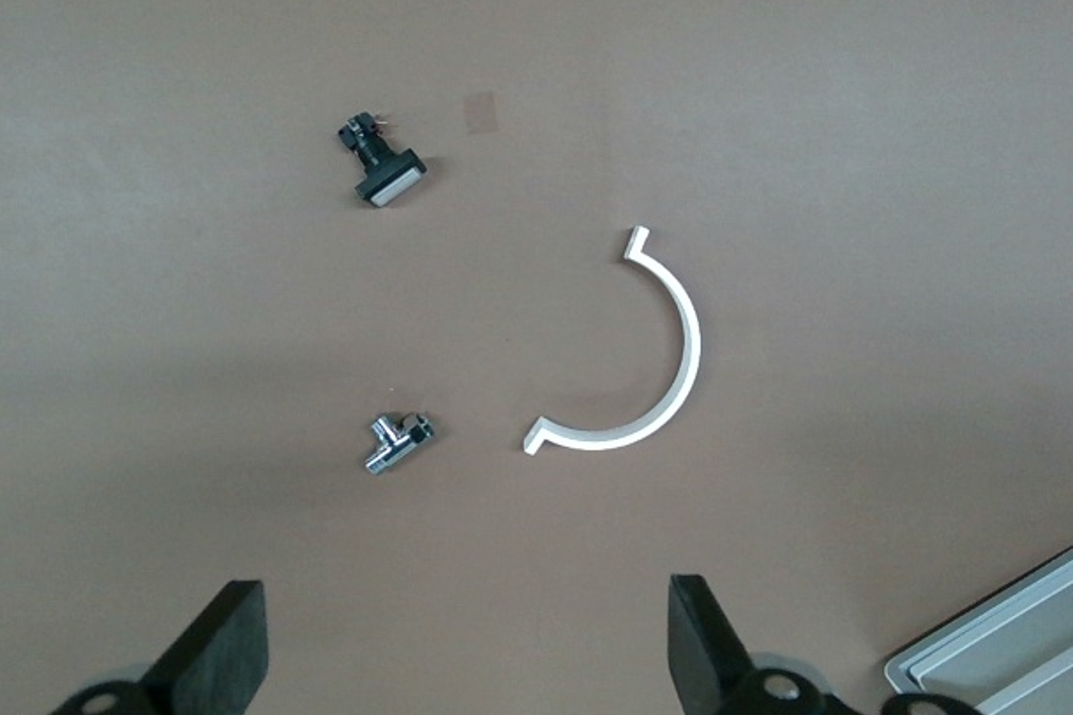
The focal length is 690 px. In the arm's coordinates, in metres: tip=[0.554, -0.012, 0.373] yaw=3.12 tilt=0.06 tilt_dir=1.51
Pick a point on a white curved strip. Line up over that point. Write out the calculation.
White curved strip: pixel (546, 431)
Where the gripper would land: (501, 343)
Error right in the picture ~ 0.032 m
Error up in the picture ~ -0.067 m
Picture right, in the arm's axes = (cos(yaw), sin(yaw)) = (cos(3.12), sin(3.12)) = (-1.000, 0.022)
Picture up, in the arm's axes = (-sin(yaw), cos(yaw)) = (-0.022, -1.000)
Move = error right * picture right + error up * picture up = 0.032 * (-1.000, 0.022) + (-0.067) * (-0.022, -1.000) = (-0.031, 0.068) m
Target = tip + move = (0.554, -0.012) + (-0.031, 0.068) = (0.523, 0.056) m
Length of the move = sqrt((-0.031)**2 + 0.068**2) = 0.075 m
Lined up to begin with (within 0.02 m)? 0.075 >= 0.02, so no
